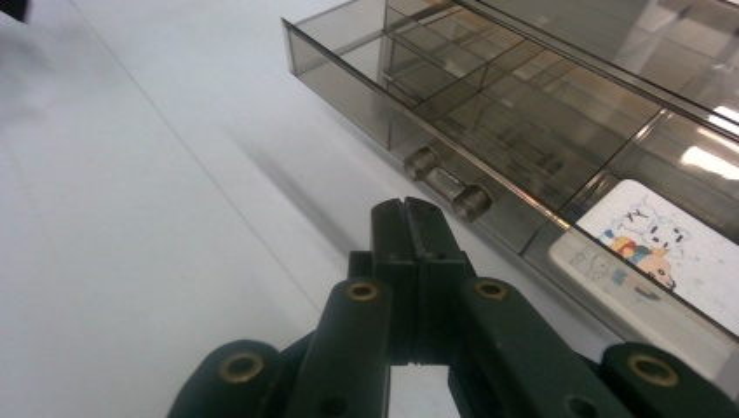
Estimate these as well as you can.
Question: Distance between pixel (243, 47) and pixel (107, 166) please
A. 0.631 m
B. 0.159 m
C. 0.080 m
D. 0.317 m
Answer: B. 0.159 m

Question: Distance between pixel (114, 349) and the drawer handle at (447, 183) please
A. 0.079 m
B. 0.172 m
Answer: B. 0.172 m

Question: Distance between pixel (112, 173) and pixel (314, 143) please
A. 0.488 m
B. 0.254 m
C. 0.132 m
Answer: C. 0.132 m

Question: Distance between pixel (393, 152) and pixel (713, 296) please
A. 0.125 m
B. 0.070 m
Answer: A. 0.125 m

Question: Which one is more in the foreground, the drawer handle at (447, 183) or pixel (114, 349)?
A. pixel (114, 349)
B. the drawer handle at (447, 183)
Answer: B. the drawer handle at (447, 183)

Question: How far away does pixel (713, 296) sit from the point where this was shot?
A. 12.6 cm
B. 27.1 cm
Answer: A. 12.6 cm

